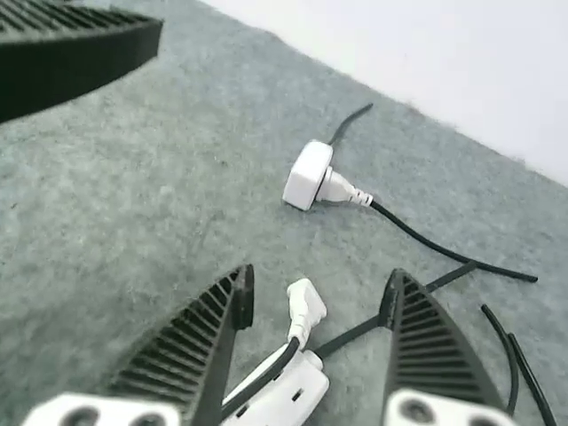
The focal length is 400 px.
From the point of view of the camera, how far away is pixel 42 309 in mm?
193

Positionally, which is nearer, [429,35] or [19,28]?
[19,28]

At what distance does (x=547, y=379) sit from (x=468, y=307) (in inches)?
2.16

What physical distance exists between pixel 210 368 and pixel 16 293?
6.24 inches

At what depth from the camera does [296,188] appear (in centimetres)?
26.6

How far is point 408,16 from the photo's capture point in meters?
0.384

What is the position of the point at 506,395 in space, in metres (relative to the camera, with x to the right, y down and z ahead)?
(0.113, 0.097, 0.213)

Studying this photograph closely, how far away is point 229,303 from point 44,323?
132mm

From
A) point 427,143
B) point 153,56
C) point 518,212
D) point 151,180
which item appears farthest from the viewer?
point 427,143

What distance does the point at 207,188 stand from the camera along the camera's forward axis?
27.4 centimetres

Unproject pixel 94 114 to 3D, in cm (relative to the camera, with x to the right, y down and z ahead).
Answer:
(-14.9, -7.5, 30.2)

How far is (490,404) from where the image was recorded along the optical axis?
0.253 ft

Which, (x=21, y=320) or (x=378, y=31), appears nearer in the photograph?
(x=21, y=320)

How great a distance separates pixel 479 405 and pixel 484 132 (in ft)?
1.237

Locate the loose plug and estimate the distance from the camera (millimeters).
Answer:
(303, 304), 201 millimeters

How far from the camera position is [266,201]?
278 mm

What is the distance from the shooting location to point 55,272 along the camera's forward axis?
20.7 centimetres

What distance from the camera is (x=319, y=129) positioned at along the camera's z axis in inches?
14.01
